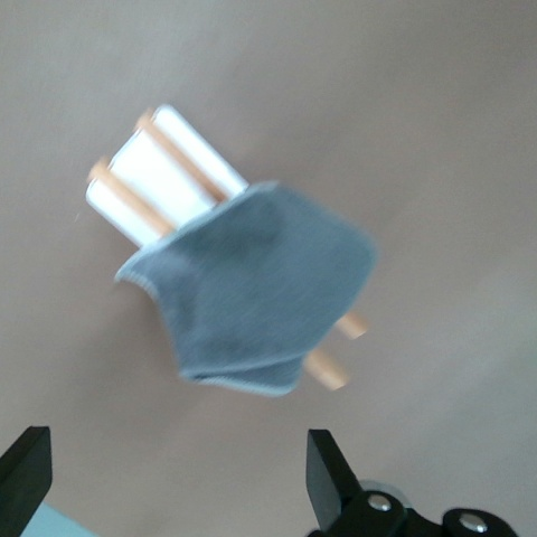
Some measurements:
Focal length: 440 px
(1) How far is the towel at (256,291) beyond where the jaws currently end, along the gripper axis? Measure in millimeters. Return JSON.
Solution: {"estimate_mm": 131}
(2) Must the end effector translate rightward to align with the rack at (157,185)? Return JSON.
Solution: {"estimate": false}
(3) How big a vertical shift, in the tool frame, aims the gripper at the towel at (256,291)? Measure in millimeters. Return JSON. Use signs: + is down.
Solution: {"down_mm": -39}
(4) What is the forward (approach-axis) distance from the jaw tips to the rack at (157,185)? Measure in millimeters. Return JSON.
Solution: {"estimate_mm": 235}
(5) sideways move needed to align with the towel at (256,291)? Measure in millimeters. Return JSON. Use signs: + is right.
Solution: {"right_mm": 42}
